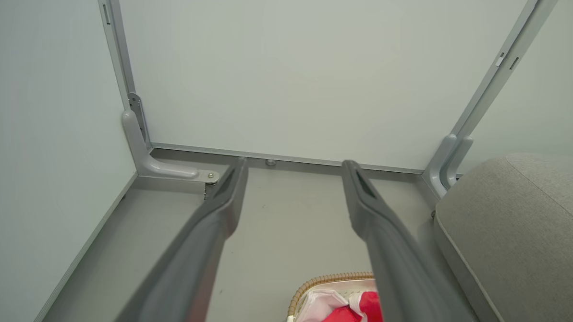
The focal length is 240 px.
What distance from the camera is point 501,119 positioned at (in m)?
0.723

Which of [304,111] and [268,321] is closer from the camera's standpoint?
[268,321]

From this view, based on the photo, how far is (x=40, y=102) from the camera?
35.6cm

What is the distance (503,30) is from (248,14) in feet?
2.121

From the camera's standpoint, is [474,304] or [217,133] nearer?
[474,304]

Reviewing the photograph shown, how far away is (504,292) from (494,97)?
0.552m

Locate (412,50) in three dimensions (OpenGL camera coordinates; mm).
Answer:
(328, 288, -620)

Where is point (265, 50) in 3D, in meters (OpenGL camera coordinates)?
(-0.053, 0.284, -0.623)

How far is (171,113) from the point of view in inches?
28.54

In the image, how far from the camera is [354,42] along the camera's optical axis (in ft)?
2.003

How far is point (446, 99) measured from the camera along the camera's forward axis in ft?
2.277

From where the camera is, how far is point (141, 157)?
0.636m

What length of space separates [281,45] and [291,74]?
7.6cm

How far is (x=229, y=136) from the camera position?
2.534 ft

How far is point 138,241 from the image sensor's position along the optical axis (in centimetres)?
49.7

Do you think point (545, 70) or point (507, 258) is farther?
point (545, 70)

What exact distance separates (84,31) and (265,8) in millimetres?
371

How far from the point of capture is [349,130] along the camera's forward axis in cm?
76.0

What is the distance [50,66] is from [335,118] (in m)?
0.646

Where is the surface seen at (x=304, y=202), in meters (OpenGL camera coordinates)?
(0.052, -0.121, -0.680)

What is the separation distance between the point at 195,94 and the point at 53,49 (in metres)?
0.342
